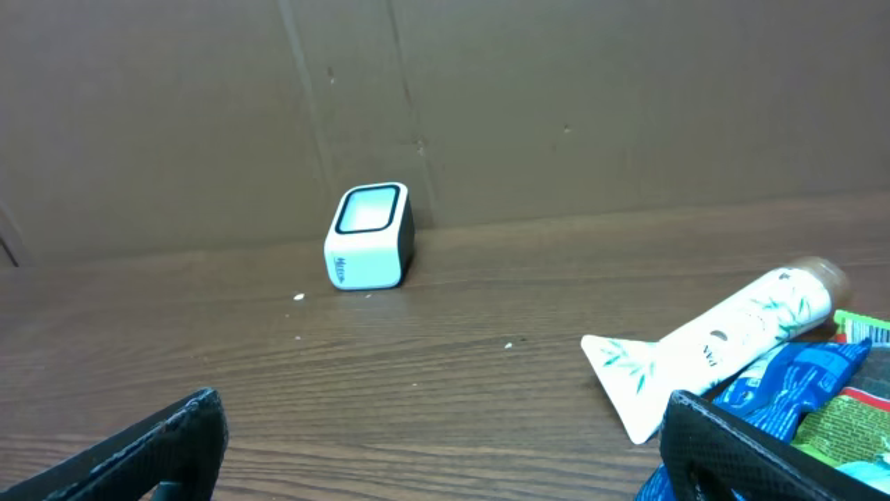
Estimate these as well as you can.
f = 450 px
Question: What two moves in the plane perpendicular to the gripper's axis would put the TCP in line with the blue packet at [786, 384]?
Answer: right: 0.198 m, down: 0.107 m

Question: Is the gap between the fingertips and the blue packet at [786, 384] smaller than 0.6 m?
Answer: yep

